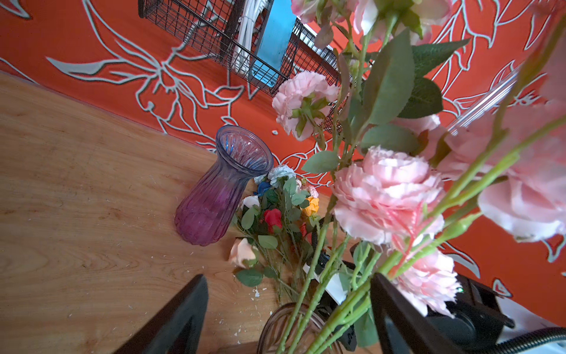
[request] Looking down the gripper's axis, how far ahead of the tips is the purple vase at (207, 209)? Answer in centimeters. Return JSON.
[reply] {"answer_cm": 22.0}
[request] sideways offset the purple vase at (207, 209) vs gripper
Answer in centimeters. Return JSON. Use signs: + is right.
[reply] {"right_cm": -13.6}
